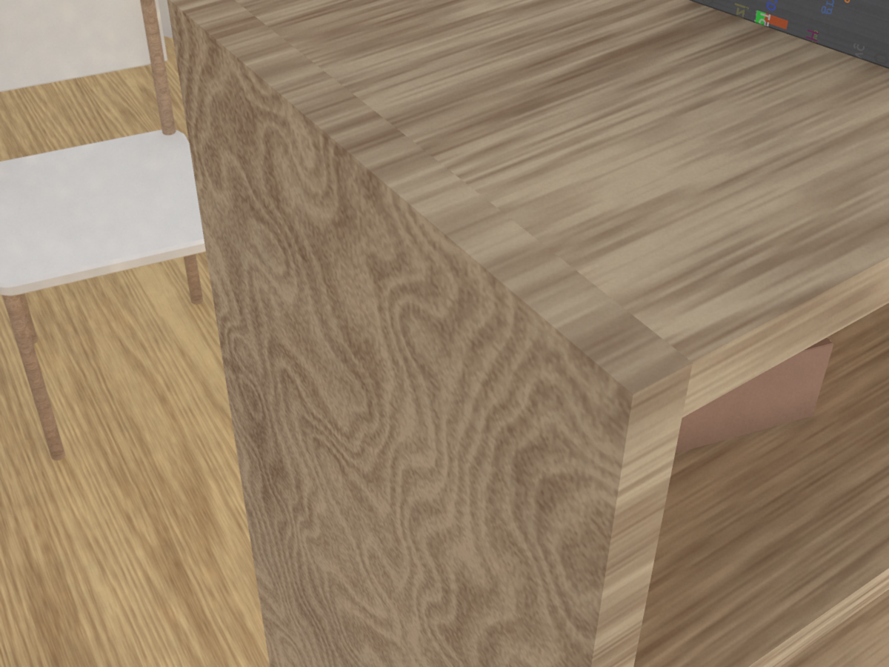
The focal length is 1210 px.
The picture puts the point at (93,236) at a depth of two hundred twenty-five centimetres.
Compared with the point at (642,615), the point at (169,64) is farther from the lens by three hundred forty-one centimetres.
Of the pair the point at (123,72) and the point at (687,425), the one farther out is the point at (123,72).
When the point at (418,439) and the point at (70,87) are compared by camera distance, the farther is the point at (70,87).
